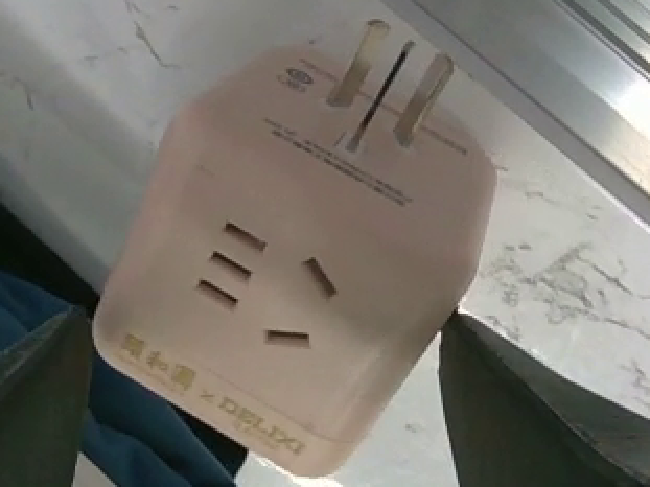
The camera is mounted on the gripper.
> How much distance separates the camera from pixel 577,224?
Its depth is about 18.0 centimetres.
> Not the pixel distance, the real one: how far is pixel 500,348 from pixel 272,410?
4.2 centimetres or so.
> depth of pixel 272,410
14.4 centimetres or so.
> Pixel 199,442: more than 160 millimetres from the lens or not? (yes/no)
Yes.
